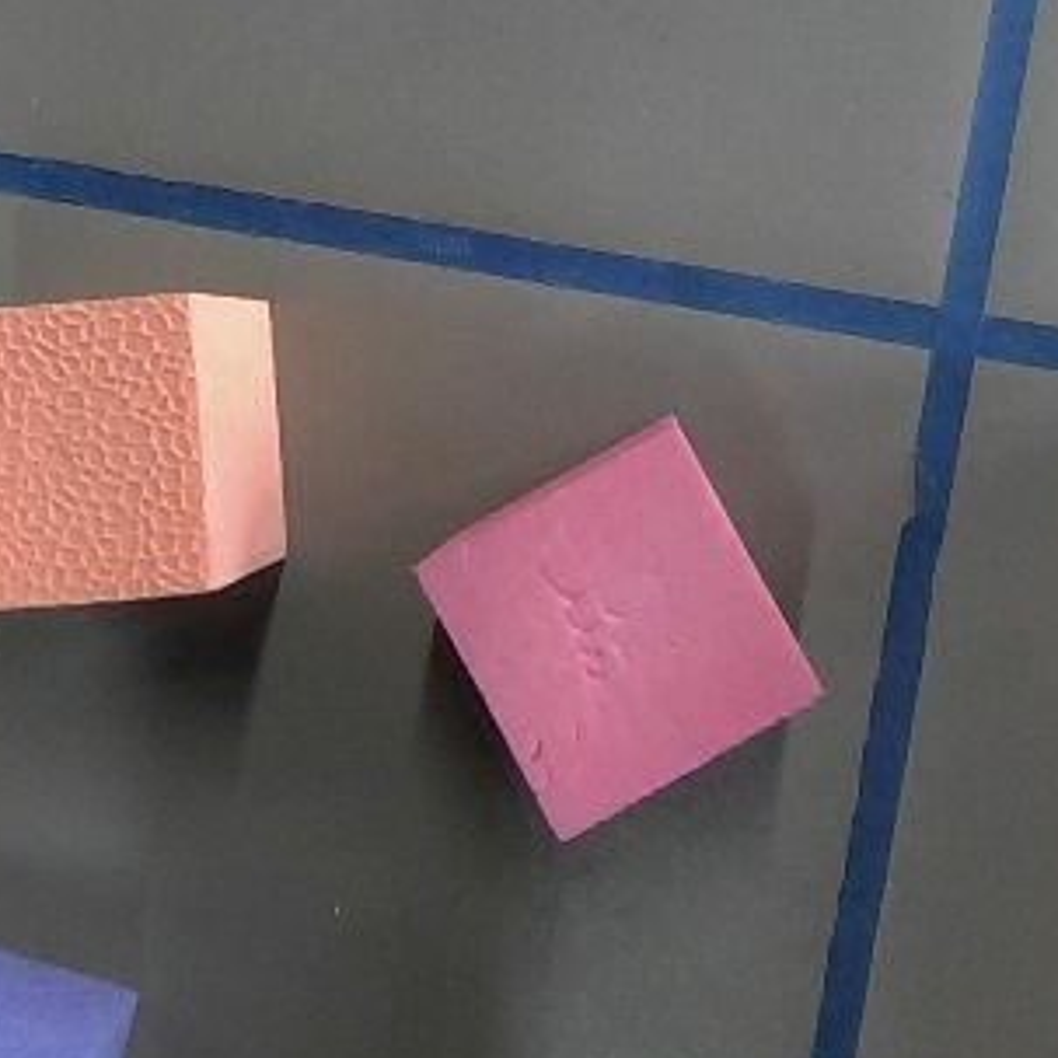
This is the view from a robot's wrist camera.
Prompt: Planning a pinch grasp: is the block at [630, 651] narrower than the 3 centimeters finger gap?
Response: no

